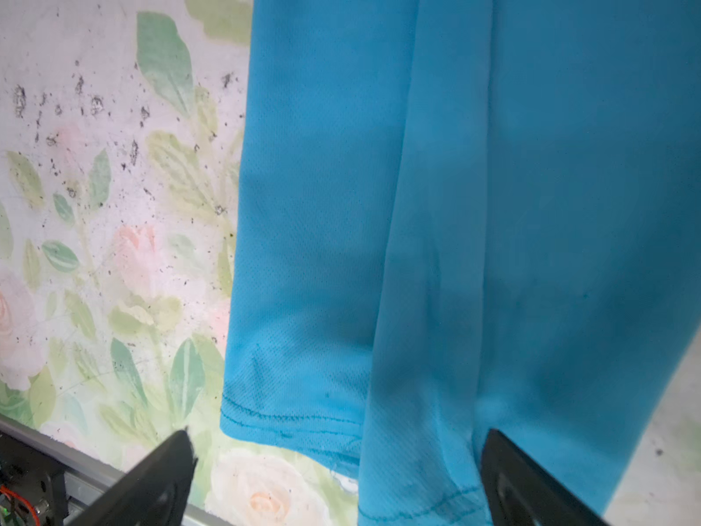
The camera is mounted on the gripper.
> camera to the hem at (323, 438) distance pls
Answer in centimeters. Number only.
14.6
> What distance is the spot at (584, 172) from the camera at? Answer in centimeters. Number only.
10.7
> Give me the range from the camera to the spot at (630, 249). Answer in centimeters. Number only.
10.5
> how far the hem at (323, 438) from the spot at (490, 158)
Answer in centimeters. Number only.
14.0
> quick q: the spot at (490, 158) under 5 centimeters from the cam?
no
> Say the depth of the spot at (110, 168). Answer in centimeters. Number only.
17.2
